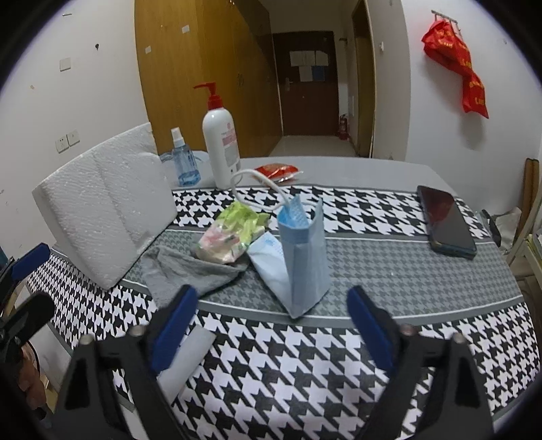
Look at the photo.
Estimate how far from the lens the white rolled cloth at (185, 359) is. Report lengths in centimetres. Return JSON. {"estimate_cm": 13.1}
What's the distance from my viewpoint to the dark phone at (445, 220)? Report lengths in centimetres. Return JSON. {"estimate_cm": 21.8}
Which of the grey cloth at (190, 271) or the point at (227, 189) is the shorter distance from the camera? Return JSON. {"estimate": "grey cloth at (190, 271)"}
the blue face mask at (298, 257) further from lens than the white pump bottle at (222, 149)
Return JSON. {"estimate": false}
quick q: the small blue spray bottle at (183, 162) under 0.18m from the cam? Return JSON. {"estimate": false}
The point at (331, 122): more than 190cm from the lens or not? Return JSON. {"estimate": true}
